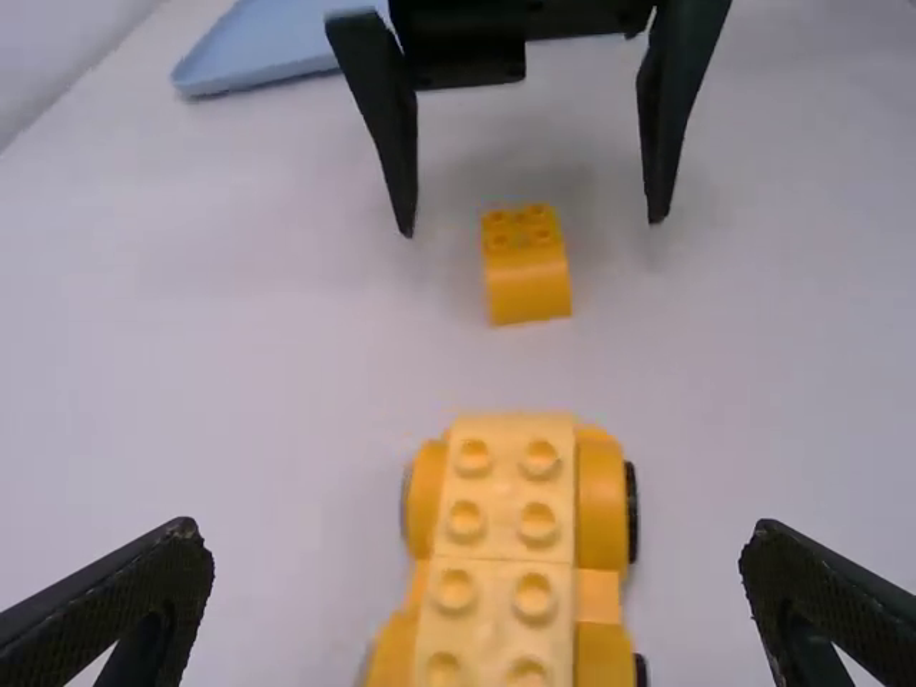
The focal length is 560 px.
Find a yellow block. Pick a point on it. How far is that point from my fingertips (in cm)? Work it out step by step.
Where the fingertips would meet: pixel (473, 551), depth ≈ 9.5 cm
Yellow block: pixel (525, 271), depth ≈ 21.2 cm
Ahead = object depth − fingertip depth = 21.2 − 9.5 = 11.7 cm
Right of the fingertips ≈ 2.1 cm
Down from the fingertips ≈ -6.4 cm
Total distance = √(ahead² + right² + down²) = √(11.7² + 2.1² + (-6.4)²) = 13.5 cm
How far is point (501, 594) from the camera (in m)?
0.12
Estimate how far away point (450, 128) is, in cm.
34.2
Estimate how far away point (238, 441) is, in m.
0.21
